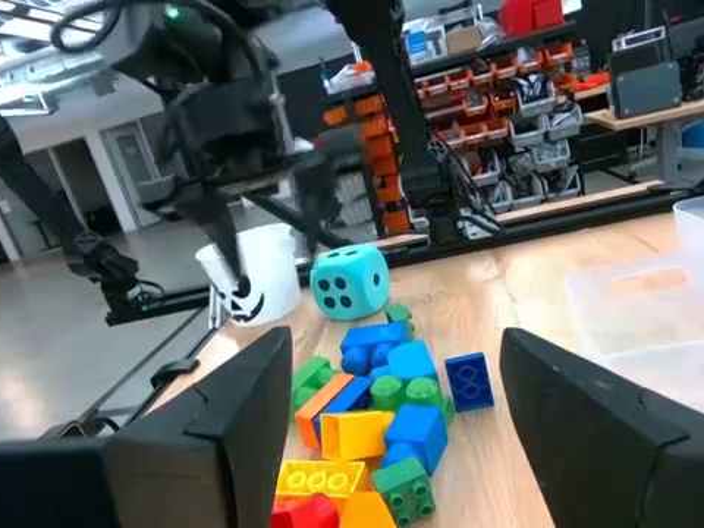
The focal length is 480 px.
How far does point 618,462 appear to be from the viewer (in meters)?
0.07

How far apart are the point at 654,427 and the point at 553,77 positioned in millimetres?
2442

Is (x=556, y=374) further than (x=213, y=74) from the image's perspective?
No

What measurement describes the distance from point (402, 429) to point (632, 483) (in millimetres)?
295

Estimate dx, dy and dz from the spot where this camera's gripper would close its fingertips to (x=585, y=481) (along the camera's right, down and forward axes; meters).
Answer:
(0.025, 0.015, -0.035)

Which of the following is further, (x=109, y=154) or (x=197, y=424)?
(x=109, y=154)

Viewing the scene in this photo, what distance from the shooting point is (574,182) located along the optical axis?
2179 mm

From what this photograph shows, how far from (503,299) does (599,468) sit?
1.679 ft

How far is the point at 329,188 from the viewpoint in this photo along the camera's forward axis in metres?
0.38

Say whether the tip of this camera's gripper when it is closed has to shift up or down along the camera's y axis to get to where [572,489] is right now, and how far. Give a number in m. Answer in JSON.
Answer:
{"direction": "down", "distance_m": 0.018}

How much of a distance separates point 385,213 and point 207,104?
2.60m

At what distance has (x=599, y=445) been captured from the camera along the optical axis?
0.229ft

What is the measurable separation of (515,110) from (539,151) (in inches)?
9.99

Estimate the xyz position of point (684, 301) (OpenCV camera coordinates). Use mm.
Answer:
(324, 37, 454)

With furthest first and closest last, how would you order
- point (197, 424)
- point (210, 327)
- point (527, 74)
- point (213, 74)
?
point (527, 74)
point (210, 327)
point (213, 74)
point (197, 424)

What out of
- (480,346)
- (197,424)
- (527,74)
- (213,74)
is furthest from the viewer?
(527,74)

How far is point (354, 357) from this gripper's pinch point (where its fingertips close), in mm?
371

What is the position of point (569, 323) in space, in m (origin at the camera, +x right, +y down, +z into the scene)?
(0.220, 0.060, 0.473)

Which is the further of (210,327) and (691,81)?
(691,81)

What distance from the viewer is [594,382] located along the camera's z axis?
76mm

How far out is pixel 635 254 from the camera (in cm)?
57.8

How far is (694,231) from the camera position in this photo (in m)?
0.46

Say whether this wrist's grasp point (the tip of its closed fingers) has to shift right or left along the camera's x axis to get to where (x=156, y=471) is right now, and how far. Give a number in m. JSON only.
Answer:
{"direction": "left", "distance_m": 0.031}

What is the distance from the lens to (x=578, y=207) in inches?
30.27

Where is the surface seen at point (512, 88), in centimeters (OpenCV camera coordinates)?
(75.9, -82.8, 222.4)

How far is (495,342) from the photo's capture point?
0.48 meters

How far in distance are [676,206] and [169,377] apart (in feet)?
2.04
